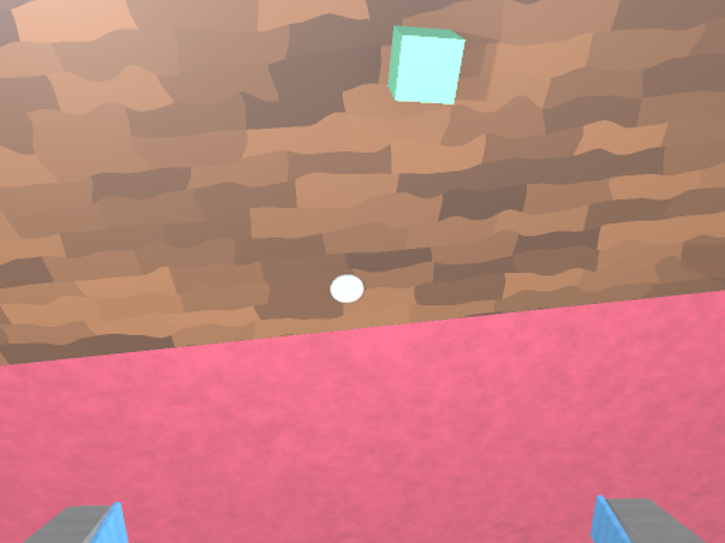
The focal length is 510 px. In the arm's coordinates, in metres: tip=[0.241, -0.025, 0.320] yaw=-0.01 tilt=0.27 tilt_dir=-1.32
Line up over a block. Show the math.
Block: pixel (425, 64)
Going straight down, the gripper lands at: (325, 97)
Offset right in the image ≈ 0.051 m
Offset up in the image ≈ 0.024 m
Image right, in the arm's axes = (cos(yaw), sin(yaw)) = (cos(-0.01), sin(-0.01)) = (1.000, -0.010)
Image up, in the arm's axes = (-sin(yaw), cos(yaw)) = (0.010, 1.000)
Move = offset right × image right + offset up × image up = 0.051 × (1.000, -0.010) + 0.024 × (0.010, 1.000) = (0.051, 0.023) m
Goal = tip + move = (0.241, -0.025) + (0.051, 0.023) = (0.292, -0.002) m
Distance to move = √(0.051² + 0.023²) = 0.056 m
Lined up before moving (within 0.02 m)? 0.056 ≥ 0.02, so no
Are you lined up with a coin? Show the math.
Coin: pixel (347, 289)
Going straight down, the gripper lands at: (325, 97)
Offset right in the image ≈ 0.009 m
Offset up in the image ≈ -0.135 m
Image right, in the arm's axes = (cos(yaw), sin(yaw)) = (cos(-0.01), sin(-0.01)) = (1.000, -0.010)
Image up, in the arm's axes = (-sin(yaw), cos(yaw)) = (0.010, 1.000)
Move = offset right × image right + offset up × image up = 0.009 × (1.000, -0.010) + (-0.135) × (0.010, 1.000) = (0.008, -0.135) m
Goal = tip + move = (0.241, -0.025) + (0.008, -0.135) = (0.249, -0.160) m
Distance to move = √(0.008² + (-0.135)²) = 0.135 m
Lined up (within 0.02 m)? 0.135 ≥ 0.02, so no
